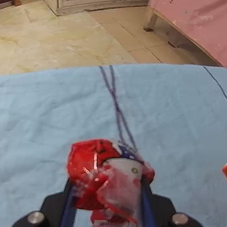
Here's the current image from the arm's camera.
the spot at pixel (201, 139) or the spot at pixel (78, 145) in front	The spot at pixel (78, 145)
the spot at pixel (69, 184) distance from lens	4 in
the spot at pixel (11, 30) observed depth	65 in
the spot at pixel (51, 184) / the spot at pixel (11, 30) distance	76 in
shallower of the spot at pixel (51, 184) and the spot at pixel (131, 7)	The spot at pixel (51, 184)
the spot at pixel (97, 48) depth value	61 in
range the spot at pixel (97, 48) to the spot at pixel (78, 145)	61 in
